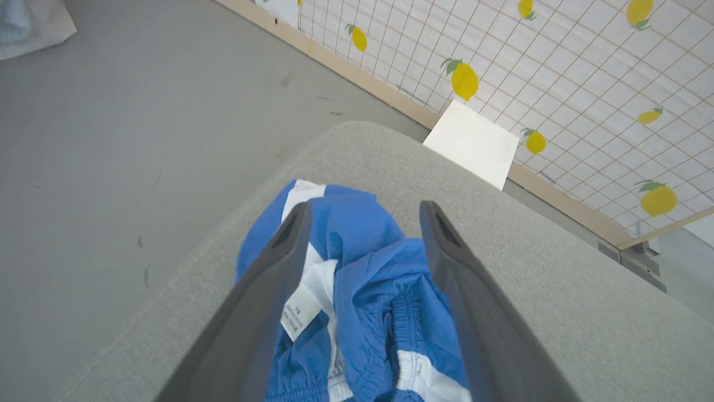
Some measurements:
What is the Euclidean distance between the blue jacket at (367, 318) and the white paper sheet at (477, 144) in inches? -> 26
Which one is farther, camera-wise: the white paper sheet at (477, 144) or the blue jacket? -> white paper sheet
